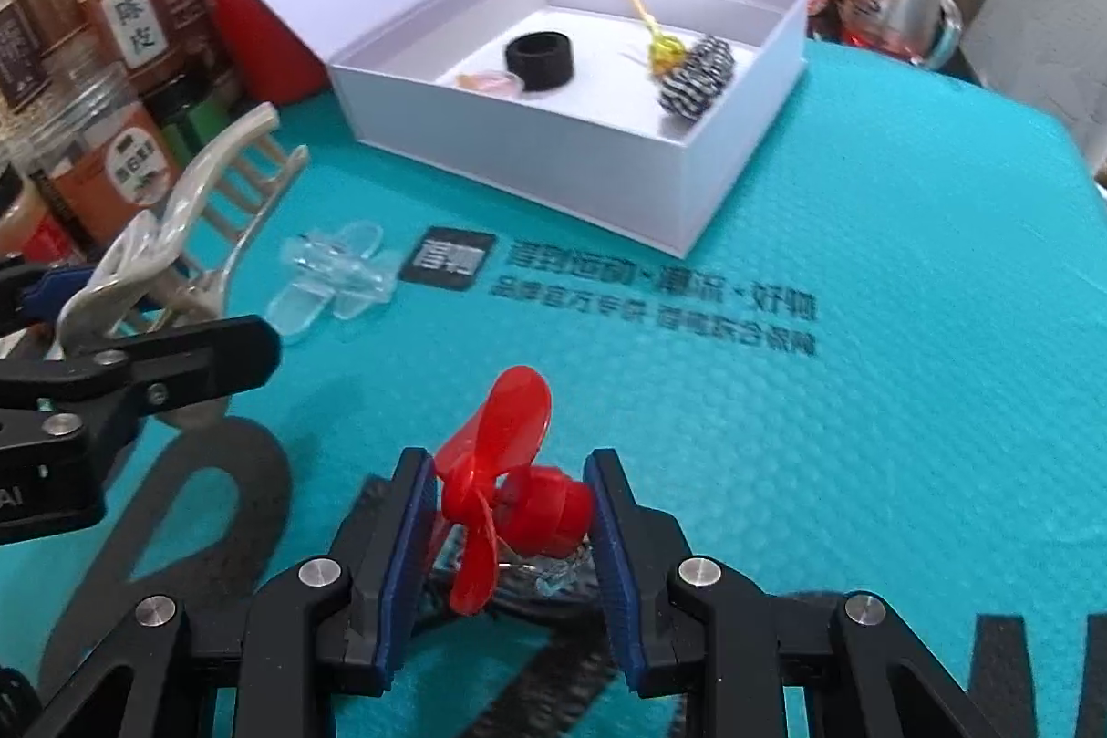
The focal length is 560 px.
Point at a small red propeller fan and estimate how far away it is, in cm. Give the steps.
Pixel: (544, 511)
Endpoints: (442, 496), (576, 481)
Apparent size = √((576 - 442)² + (496 - 481)²) = 135 px
Actual size ≈ 2.5 cm
Depth = focal length · actual size / apparent size = 560 · 2.5 / 135 = 10.4 cm
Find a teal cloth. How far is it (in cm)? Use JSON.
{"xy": [975, 444], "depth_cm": 15.6}
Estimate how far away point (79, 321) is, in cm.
10.5
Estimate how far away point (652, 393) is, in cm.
19.8
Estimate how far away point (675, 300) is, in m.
0.223
